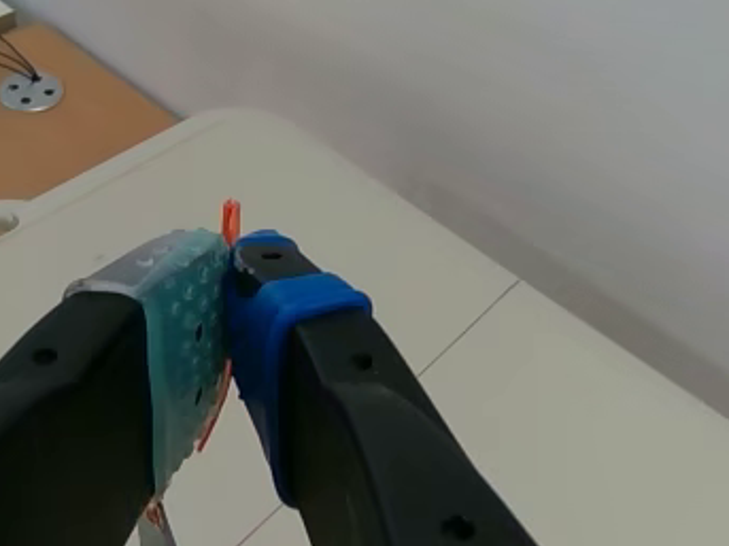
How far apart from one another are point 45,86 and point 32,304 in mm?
557

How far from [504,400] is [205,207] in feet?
0.784

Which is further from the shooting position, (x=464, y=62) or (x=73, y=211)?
(x=464, y=62)

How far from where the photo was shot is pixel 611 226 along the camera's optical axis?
679 mm

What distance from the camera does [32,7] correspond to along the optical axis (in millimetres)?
1042

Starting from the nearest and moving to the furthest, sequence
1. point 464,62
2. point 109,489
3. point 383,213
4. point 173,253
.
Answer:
point 109,489, point 173,253, point 383,213, point 464,62

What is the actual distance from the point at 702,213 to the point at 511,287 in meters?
0.164

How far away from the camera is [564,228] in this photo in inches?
27.86

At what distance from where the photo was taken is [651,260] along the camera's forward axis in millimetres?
672

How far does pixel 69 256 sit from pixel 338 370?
47.3cm

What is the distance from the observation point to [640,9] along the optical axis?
57.1 centimetres

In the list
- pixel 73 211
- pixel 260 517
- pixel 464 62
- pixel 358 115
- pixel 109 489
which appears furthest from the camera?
pixel 358 115

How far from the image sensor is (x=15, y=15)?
1042 mm

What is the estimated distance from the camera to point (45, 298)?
50.1 centimetres

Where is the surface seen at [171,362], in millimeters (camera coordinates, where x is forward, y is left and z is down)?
(111, 26, 12)

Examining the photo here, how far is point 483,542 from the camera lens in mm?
67

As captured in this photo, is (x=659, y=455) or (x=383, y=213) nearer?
(x=659, y=455)

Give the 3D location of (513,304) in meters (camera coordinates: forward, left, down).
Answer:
(0.564, -0.098, 0.021)

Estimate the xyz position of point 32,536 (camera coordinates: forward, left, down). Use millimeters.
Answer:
(79, 32, 25)

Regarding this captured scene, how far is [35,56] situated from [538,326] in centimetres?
74.7

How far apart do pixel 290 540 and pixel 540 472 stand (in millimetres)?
151

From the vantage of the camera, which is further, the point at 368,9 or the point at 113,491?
the point at 368,9

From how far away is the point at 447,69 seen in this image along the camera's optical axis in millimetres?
697
